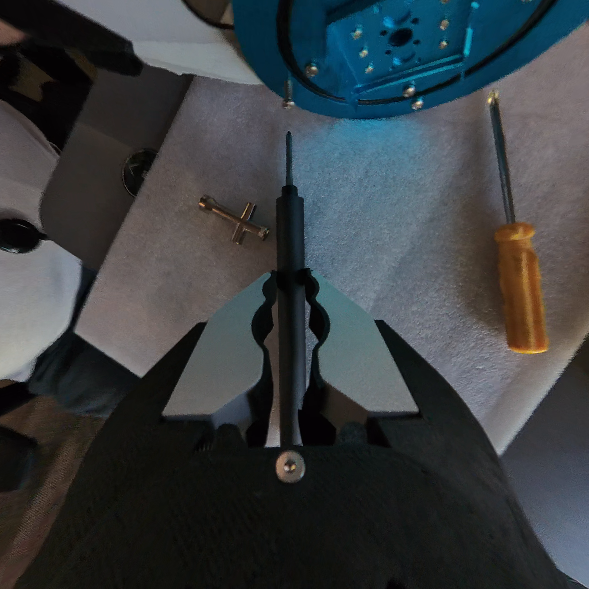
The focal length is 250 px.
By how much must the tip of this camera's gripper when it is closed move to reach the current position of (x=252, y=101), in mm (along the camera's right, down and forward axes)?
(-24, -108, 2)

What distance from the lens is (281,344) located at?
0.147 m

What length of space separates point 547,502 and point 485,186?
19.4 centimetres

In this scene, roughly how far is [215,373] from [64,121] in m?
0.418

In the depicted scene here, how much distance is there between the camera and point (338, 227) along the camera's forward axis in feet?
0.502

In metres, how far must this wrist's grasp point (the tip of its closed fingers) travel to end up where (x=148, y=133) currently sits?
0.138

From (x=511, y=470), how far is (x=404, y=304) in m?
0.121

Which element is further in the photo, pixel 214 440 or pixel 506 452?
pixel 506 452

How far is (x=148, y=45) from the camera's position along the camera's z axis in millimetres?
102

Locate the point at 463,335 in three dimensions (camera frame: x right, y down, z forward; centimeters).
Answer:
(10.1, 2.4, 14.8)

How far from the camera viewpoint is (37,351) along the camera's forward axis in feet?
0.937

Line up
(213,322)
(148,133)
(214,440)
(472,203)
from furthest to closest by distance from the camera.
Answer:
1. (148,133)
2. (472,203)
3. (213,322)
4. (214,440)

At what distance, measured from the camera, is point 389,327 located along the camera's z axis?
0.302ft

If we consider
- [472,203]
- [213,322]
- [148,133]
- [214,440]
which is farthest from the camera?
[148,133]

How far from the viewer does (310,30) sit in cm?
8.8

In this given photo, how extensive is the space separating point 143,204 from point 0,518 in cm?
178.1

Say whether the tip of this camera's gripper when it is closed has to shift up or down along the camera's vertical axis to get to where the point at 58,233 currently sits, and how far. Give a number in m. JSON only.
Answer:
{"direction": "up", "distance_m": 0.031}

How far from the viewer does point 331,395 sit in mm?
69

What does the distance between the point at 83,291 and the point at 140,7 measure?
0.315 m

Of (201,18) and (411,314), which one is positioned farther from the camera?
(411,314)

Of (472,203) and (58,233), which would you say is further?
(58,233)

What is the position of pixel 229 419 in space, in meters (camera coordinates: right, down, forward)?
(-0.017, 0.033, 0.066)

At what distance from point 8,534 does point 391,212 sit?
190.3 centimetres

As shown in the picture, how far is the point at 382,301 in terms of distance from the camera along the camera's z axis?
6.00 inches

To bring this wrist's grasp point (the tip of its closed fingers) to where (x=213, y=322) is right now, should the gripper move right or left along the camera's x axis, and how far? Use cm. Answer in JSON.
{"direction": "left", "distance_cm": 3.0}

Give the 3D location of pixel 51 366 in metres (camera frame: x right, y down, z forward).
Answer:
(-0.317, 0.094, 0.322)

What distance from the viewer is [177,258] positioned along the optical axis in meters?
0.166
